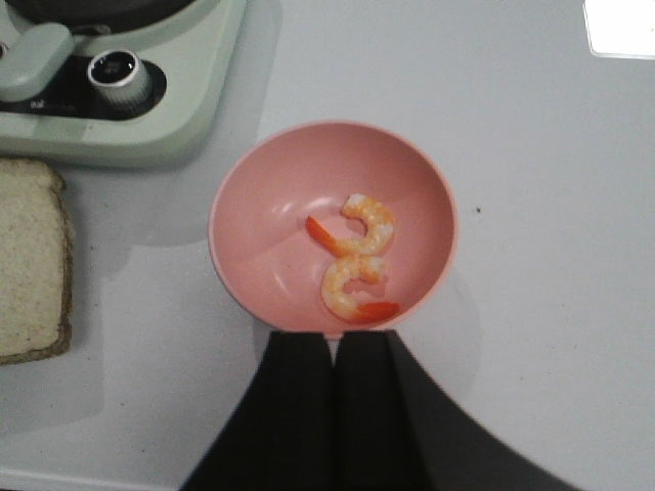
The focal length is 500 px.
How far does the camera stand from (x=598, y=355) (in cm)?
29.2

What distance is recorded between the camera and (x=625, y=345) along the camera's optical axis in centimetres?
29.4

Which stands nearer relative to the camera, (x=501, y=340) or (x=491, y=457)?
(x=491, y=457)

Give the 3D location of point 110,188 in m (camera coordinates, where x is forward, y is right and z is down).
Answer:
(0.360, -0.152, -0.032)

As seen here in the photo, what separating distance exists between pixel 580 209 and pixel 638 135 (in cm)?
7.8

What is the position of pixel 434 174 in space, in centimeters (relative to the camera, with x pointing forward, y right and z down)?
(28.3, 6.2, -3.3)

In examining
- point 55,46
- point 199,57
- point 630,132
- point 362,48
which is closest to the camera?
point 55,46

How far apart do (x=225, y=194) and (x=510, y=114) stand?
221 mm

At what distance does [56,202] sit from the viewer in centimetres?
31.5

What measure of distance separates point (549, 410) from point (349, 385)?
0.761ft

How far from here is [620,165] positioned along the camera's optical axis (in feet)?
1.14

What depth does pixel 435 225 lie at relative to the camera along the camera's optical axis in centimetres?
28.6

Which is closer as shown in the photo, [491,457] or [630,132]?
[491,457]

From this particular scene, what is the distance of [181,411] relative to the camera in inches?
11.40

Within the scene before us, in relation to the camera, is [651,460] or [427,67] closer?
[651,460]

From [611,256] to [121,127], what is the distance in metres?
0.31

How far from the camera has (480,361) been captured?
29.3 centimetres

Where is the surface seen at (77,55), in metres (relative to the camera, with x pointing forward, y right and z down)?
(0.334, -0.162, -0.117)

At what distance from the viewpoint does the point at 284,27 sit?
42.3 centimetres

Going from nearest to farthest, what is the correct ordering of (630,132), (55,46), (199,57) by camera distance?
(55,46) → (199,57) → (630,132)

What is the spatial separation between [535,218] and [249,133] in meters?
0.21

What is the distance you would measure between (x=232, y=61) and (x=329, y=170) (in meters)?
0.15

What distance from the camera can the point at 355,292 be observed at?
301mm
